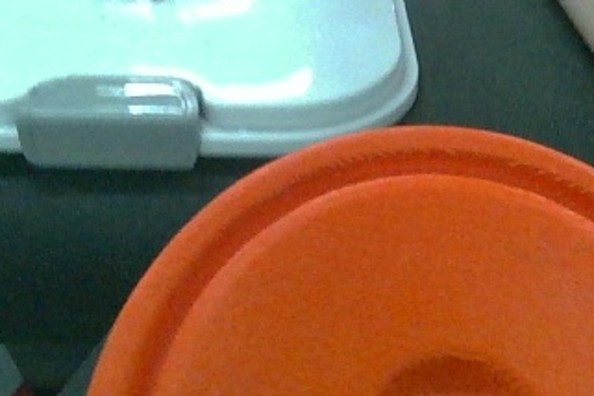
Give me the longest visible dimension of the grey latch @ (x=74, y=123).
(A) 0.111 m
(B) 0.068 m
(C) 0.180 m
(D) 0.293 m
(B) 0.068 m
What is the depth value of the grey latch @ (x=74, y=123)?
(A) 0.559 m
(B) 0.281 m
(B) 0.281 m
